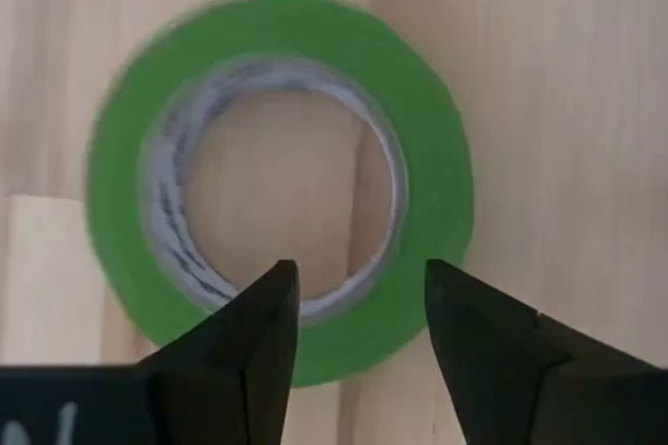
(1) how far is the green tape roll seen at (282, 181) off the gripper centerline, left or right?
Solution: 0.026 meters left
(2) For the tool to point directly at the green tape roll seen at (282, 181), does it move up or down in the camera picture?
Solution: up
